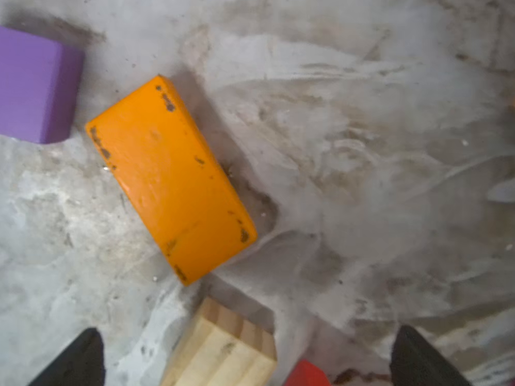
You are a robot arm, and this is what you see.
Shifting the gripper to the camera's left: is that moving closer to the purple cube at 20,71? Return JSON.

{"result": "yes"}

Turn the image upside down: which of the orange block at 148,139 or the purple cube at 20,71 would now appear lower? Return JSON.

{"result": "the purple cube"}

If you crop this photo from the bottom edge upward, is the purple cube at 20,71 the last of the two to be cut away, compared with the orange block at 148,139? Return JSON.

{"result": "yes"}

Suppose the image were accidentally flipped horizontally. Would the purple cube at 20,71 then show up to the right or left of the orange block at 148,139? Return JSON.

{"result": "right"}

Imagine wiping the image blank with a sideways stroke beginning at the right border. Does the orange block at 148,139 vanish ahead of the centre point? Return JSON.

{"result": "no"}

